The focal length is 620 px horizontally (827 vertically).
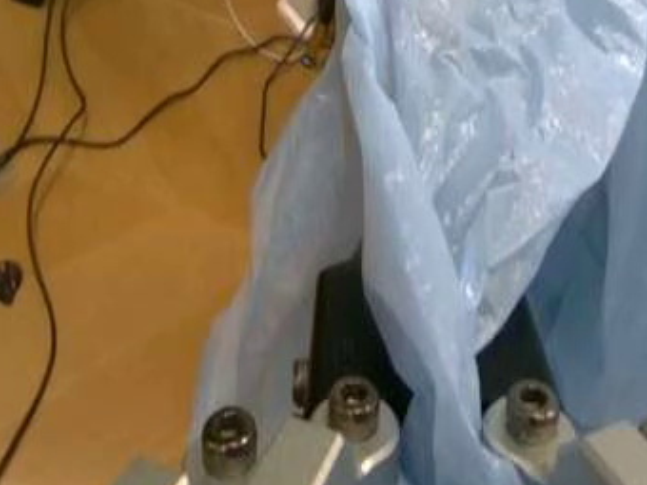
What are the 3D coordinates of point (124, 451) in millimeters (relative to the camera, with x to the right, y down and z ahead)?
(-270, 214, 858)

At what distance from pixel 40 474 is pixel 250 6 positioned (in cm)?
84.2

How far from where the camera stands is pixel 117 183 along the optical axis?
1053 mm

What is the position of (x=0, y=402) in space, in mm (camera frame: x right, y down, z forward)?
(-427, 159, 842)

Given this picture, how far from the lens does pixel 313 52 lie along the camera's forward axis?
134.4 centimetres

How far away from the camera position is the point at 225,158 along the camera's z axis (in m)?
1.145

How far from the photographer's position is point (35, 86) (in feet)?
3.580

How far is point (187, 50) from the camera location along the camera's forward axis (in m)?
1.241

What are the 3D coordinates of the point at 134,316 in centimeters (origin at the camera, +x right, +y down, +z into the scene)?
(-28.5, 8.4, 95.3)

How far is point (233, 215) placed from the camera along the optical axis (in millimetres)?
1094

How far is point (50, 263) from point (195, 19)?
1.697 ft

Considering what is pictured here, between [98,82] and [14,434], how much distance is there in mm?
508

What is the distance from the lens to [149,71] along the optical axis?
3.895 ft

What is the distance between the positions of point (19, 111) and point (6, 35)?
139mm

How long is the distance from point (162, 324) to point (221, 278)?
0.114m

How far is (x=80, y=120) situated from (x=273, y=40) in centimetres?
42.8

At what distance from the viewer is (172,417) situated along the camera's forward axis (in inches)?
35.44

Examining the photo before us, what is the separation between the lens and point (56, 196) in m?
1.006
